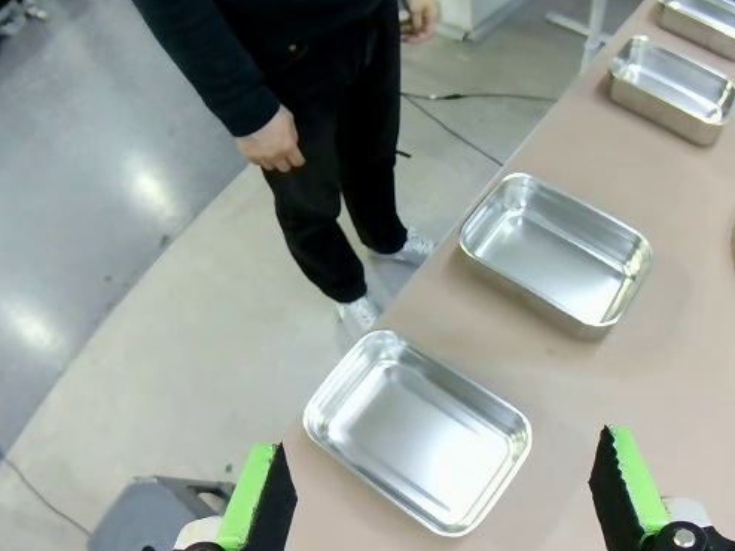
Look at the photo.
* **depth of pixel <281, 5>:** 0.65 m
* **pixel <281, 5> to pixel <162, 173> straight line:** 1.55 m
* **depth to pixel <503, 57>:** 2.08 m
* **pixel <722, 306> to pixel <540, 91> dist:** 1.64 m
* **lens-to-pixel <42, 106> distance:** 2.49 m
* **pixel <162, 173> distance from lens:** 2.03 m
* **sensor-to-pixel <722, 306> distance:** 0.52 m
